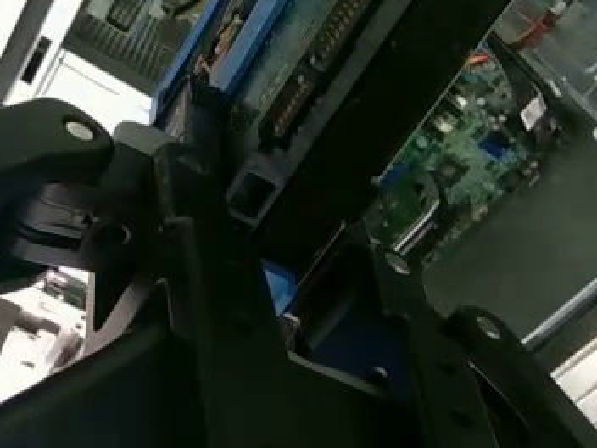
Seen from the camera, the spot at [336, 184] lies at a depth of 0.13 metres.
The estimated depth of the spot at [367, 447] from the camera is 0.09 metres.
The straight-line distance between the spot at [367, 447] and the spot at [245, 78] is 0.09 metres.
